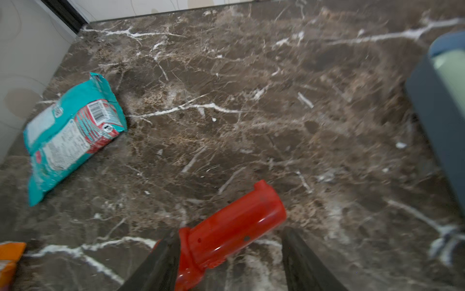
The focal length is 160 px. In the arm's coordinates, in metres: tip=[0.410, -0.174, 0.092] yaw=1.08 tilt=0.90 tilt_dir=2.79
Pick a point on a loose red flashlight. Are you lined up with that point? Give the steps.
Loose red flashlight: at (238, 221)
Spot straight below the gripper: (240, 232)
Offset right in the picture ~ -0.001 m
Offset up in the picture ~ 0.008 m
Picture right, in the arm's axes = (cos(yaw), sin(yaw)) = (cos(1.08), sin(1.08)) = (0.471, 0.882)
Picture up, in the arm's axes = (-sin(yaw), cos(yaw)) = (-0.882, 0.471)
Move = offset right * picture right + offset up * picture up = -0.001 * (0.471, 0.882) + 0.008 * (-0.882, 0.471) = (-0.008, 0.003) m
Target = tip + move = (0.410, -0.174) + (-0.008, 0.003) = (0.402, -0.171) m
Distance to move = sqrt((-0.008)**2 + 0.003**2) = 0.009 m
Lined up (within 0.02 m)? 0.009 < 0.02, so yes
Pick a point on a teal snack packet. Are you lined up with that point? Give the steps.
Teal snack packet: at (73, 136)
Spot straight below the gripper: (240, 232)
Offset right in the picture ~ -0.228 m
Offset up in the picture ~ 0.108 m
Picture right, in the arm's axes = (cos(yaw), sin(yaw)) = (cos(1.08), sin(1.08)) = (0.471, 0.882)
Picture up, in the arm's axes = (-sin(yaw), cos(yaw)) = (-0.882, 0.471)
Move = offset right * picture right + offset up * picture up = -0.228 * (0.471, 0.882) + 0.108 * (-0.882, 0.471) = (-0.203, -0.150) m
Target = tip + move = (0.410, -0.174) + (-0.203, -0.150) = (0.207, -0.324) m
Distance to move = sqrt((-0.203)**2 + (-0.150)**2) = 0.252 m
Lined up (within 0.02 m)? 0.252 >= 0.02, so no
